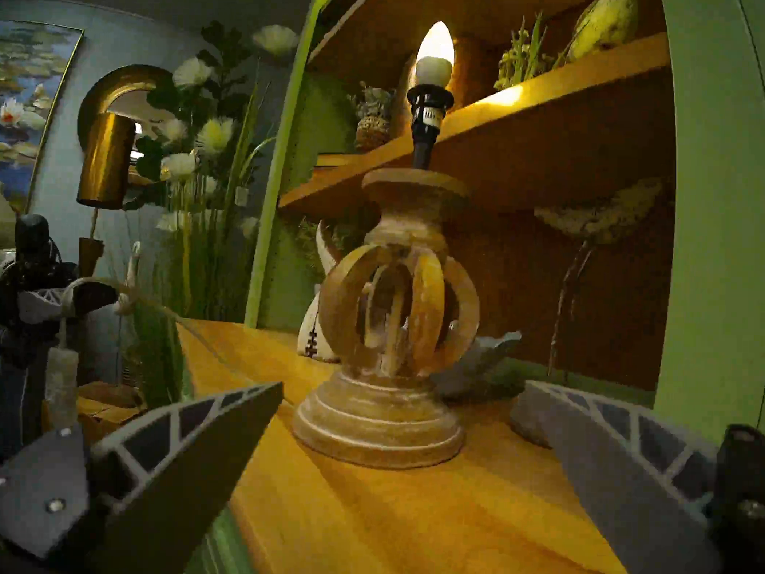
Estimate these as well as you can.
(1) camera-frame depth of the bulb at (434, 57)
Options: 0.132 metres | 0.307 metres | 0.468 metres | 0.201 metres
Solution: 0.307 metres
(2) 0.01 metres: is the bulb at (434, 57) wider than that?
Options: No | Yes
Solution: Yes
